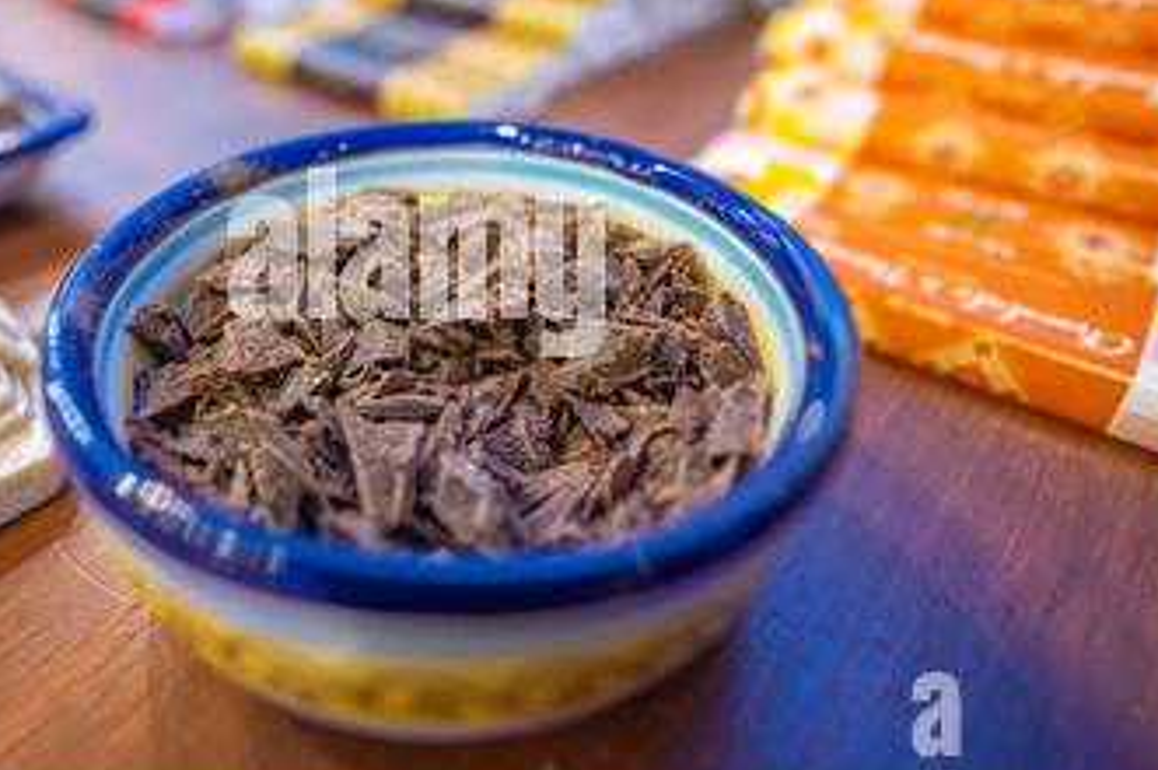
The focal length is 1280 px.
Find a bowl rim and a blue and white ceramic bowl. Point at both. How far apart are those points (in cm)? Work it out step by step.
Bowl rim: at (414, 568), depth ≈ 18.4 cm
Blue and white ceramic bowl: at (467, 600), depth ≈ 18.2 cm
Offset in the image plane ≈ 0.8 cm
Depth offset = 18.4 − 18.2 = 0.2 cm
Total distance = √(offset in the image plane² + depth offset²) = √(0.8² + 0.2²) = 0.8 cm
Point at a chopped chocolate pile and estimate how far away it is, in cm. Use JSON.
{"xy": [456, 390], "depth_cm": 25.5}
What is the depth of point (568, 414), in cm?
25.1
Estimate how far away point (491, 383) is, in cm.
25.8
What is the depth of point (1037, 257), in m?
0.327
